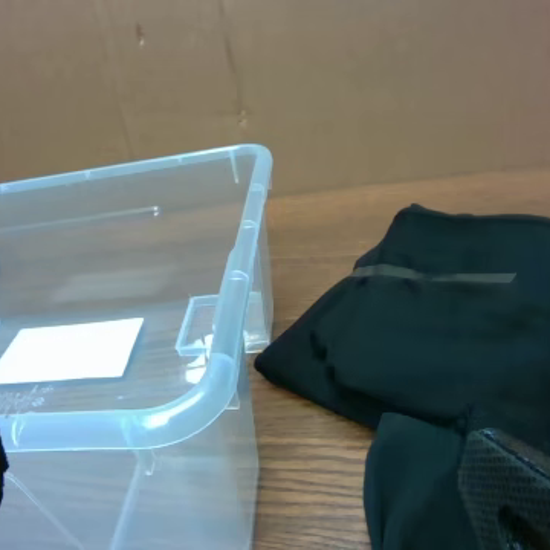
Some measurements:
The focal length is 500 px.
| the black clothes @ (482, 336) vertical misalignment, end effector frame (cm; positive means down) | 8.1 |
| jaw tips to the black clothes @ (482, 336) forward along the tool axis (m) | 0.175 |
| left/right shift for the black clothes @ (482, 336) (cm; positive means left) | -14.4 |
